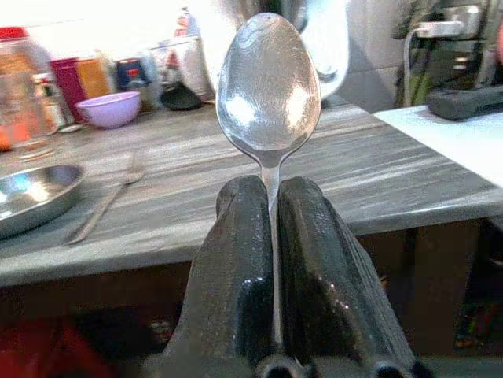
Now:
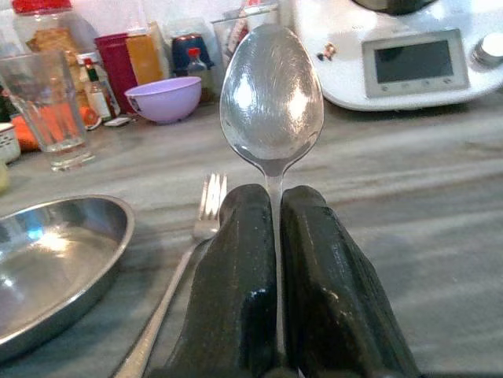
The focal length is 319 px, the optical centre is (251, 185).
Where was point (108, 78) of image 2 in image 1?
[62, 93]
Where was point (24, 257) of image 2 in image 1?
[19, 199]
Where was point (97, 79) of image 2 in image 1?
[52, 94]
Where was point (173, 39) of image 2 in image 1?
[116, 62]
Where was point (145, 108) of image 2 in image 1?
[95, 115]
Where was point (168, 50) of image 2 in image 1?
[112, 70]
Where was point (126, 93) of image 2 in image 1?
[79, 104]
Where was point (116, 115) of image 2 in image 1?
[69, 124]
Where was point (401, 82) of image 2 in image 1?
hidden
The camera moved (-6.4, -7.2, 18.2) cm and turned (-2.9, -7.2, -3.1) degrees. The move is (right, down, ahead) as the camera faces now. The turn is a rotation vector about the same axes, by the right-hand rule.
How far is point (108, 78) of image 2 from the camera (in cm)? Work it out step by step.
Same point in image 1: (62, 93)
Lens distortion: small
Corrected for the turn = (62, 93) rotated by (2.9, 7.2, 3.1) degrees = (115, 73)
Disparity in x = 115 − 108 = 7 px, too small to triangulate
Depth ≈ 66.4 cm
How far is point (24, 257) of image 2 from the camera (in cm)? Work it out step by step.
Same point in image 1: (19, 199)
Lens distortion: small
Corrected for the turn = (19, 199) rotated by (2.9, 7.2, 3.1) degrees = (75, 172)
Disparity in y = 172 − 257 = -85 px
Pixels from centre = 172 − 185 = -13 px
Depth = (focal length × move down − pixels from centre × move ahead) ÷ disparity = (319 × (-7.2) − (-13) × 18.2) ÷ (-85) = (-2296.8 − (-236.6)) ÷ (-85) = -2060.2 ÷ (-85) = 24.2 cm
